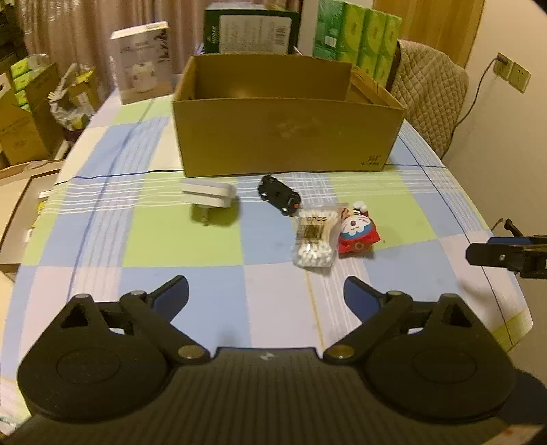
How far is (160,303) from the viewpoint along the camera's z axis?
3.92 inches

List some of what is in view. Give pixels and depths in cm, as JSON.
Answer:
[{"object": "white product box", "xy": [143, 61], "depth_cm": 45.2}, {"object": "red cartoon-cat toy", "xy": [357, 232], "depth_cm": 27.6}, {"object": "checked tablecloth", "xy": [102, 218], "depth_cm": 30.6}, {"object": "open cardboard box", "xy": [287, 137], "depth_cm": 33.7}, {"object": "dark green carton", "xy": [251, 25], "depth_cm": 42.9}]

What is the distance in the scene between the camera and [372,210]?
0.357m

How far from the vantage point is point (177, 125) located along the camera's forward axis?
0.970ft

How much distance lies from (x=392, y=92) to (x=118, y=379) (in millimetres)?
919

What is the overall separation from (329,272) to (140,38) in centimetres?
58.6

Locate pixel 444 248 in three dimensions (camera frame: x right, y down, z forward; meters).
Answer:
(0.270, 0.047, 0.318)

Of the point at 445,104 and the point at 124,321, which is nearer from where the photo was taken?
the point at 124,321

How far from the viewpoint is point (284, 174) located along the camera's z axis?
388 mm

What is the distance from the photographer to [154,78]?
498mm

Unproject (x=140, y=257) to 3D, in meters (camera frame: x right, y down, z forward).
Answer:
(-0.152, 0.048, 0.277)

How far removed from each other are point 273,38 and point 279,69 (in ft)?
0.326

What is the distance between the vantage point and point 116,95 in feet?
1.792

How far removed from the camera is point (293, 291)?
0.880 feet

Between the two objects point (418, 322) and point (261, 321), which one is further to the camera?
point (261, 321)

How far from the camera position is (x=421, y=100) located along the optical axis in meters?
0.728

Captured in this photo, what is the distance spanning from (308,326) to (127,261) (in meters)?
0.220

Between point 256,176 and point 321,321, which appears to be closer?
point 321,321
